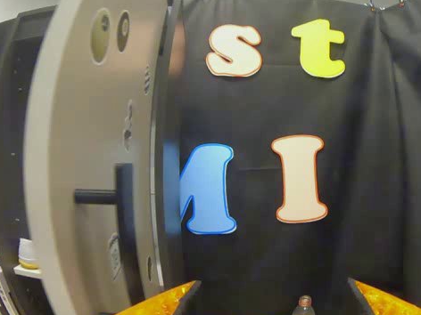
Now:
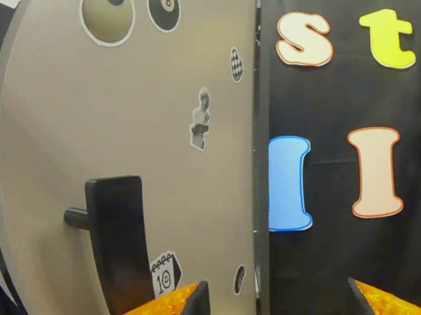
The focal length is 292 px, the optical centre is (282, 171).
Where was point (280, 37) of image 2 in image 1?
[210, 49]
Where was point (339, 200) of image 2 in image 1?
[263, 206]
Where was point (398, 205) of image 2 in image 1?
[322, 210]
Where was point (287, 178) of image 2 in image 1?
[211, 184]
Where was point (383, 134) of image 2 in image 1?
[307, 142]
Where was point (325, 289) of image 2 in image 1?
[246, 291]
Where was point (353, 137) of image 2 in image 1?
[277, 145]
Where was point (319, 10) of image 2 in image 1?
[252, 22]
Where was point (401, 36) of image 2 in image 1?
[332, 45]
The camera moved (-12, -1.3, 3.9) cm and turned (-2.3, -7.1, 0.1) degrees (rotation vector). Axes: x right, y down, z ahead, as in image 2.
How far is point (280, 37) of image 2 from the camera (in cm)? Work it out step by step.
In image 1: (210, 49)
Lens distortion: too large to triangulate
Depth ≈ 84.5 cm
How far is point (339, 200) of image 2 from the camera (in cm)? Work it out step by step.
In image 1: (263, 206)
Lens distortion: too large to triangulate
Depth ≈ 86.7 cm
